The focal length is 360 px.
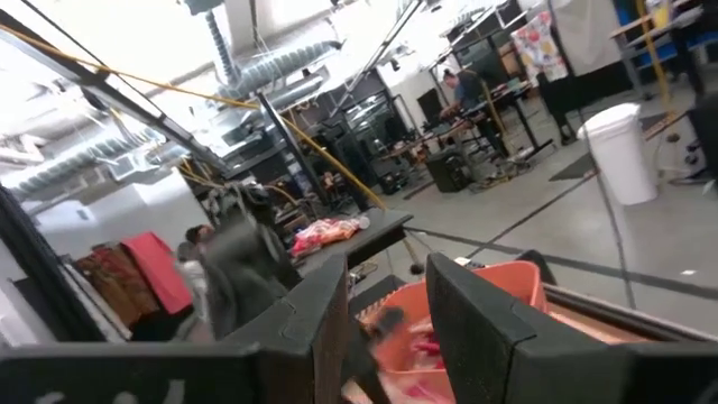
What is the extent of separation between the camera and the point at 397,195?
553.2cm

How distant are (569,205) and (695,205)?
0.852 metres

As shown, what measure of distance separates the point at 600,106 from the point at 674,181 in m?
1.927

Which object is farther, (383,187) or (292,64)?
(383,187)

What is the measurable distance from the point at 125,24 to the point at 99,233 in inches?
101.66

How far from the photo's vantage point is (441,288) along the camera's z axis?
91 millimetres

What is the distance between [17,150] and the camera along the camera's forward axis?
3400mm

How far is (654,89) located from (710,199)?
2203 mm

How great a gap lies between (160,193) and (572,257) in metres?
4.603

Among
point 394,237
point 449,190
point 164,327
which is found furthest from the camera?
point 449,190

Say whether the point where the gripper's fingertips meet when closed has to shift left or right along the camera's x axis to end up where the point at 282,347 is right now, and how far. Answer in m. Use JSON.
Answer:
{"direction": "left", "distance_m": 0.022}

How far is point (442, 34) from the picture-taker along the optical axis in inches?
198.76

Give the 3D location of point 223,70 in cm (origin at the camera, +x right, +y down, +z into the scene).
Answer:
(-143.8, -145.3, 393.2)

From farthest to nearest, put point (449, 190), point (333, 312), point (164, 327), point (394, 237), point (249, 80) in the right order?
point (449, 190) → point (249, 80) → point (164, 327) → point (394, 237) → point (333, 312)

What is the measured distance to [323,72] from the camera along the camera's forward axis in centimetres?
502.9

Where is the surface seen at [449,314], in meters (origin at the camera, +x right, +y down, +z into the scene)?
(0.022, 0.027, 0.087)

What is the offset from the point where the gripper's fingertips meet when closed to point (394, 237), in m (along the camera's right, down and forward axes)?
(0.105, 0.083, 0.989)

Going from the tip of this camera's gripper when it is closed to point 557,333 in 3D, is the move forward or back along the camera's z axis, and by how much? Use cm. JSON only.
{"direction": "back", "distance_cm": 4.9}

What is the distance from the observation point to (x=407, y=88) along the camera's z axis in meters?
5.137

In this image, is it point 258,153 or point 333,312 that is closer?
point 333,312

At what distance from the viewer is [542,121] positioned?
496.7 cm

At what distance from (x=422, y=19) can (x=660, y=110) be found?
10.034 feet

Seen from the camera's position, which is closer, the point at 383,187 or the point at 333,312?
the point at 333,312

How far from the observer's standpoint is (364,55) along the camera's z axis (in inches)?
195.94

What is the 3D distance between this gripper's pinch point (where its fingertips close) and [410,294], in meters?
0.589

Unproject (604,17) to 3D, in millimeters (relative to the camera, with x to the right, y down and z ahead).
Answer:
(2513, -1886, 3634)

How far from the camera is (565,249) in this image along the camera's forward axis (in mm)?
2341
